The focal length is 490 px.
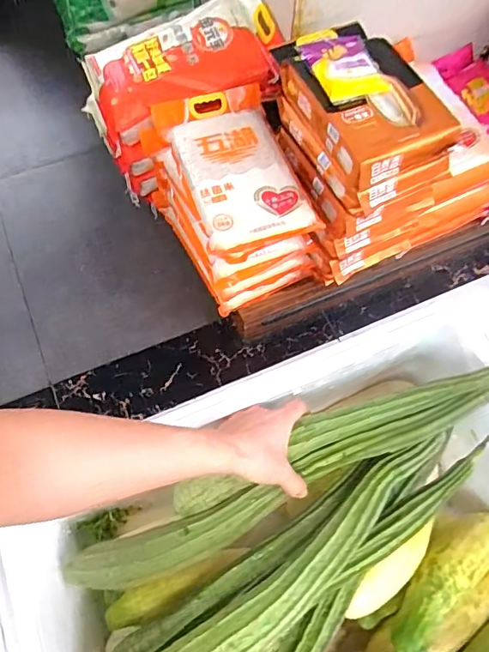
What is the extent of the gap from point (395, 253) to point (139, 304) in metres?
0.773

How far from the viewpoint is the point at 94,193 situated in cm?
164.6

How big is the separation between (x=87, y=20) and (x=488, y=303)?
1595 mm

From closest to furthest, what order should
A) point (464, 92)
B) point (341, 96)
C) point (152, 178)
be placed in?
point (341, 96)
point (152, 178)
point (464, 92)

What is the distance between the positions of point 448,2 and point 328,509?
1.438 m

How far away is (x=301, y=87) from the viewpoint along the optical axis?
111.2 cm

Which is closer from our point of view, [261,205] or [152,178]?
[261,205]

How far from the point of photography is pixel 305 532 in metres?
0.534

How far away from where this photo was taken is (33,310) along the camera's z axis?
5.303 ft

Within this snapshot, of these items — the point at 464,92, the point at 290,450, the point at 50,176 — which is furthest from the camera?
the point at 50,176

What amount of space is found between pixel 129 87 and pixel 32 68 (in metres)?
1.136

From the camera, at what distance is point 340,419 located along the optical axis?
1.766 feet

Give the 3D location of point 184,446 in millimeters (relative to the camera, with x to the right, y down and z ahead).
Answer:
(-52, 105, 428)

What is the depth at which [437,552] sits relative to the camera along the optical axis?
0.591m

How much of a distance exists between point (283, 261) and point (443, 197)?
45.2 centimetres

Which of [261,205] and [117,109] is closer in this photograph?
[261,205]

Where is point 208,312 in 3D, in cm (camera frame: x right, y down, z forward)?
(-10.4, -3.9, 144.6)

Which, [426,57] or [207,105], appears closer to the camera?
[207,105]

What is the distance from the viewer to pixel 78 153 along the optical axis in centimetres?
171.6

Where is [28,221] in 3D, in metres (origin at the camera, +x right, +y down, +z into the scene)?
(-0.733, -0.354, 1.674)

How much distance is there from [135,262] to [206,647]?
4.088ft

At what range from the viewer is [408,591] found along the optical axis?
0.567 meters

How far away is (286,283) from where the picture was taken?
4.397ft
